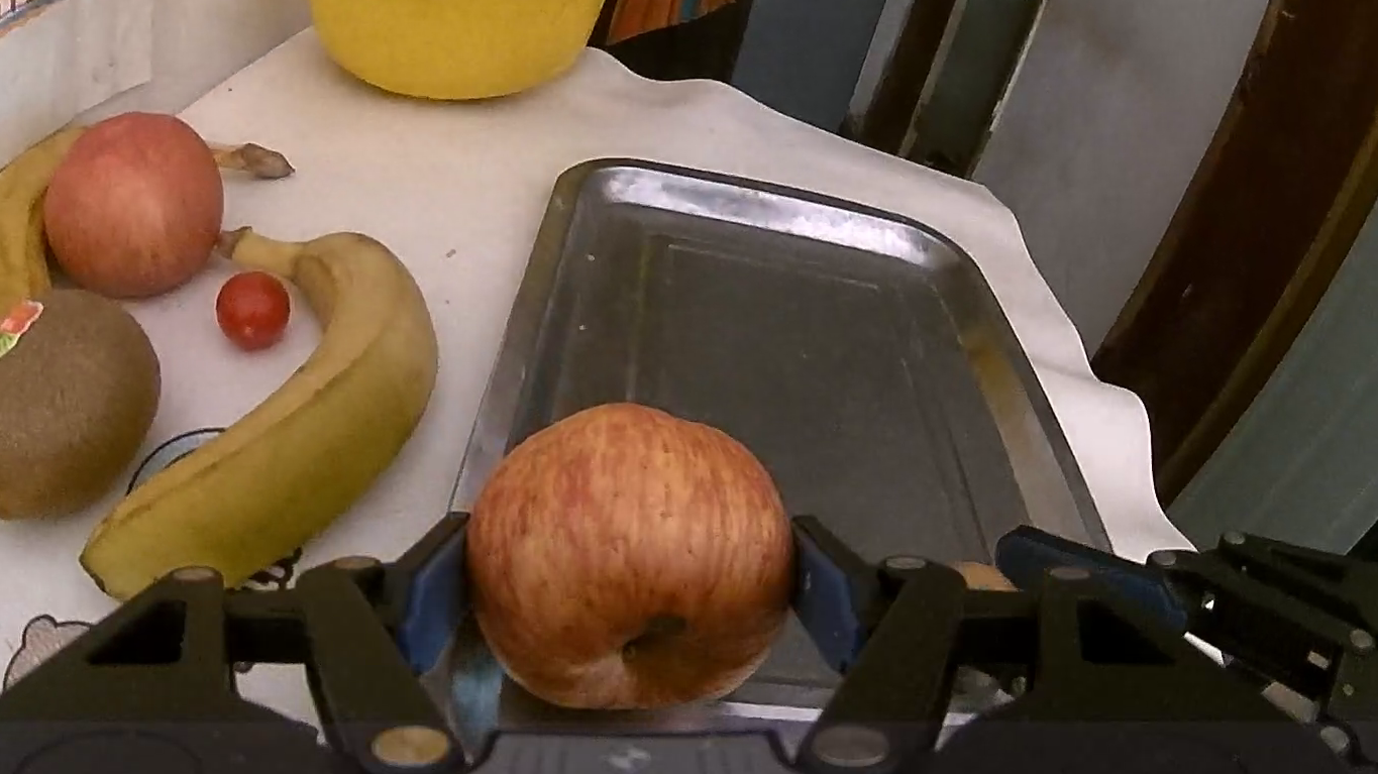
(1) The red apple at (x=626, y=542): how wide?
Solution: About 5.6 cm
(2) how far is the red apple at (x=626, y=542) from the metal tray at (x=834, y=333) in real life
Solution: About 21.0 cm
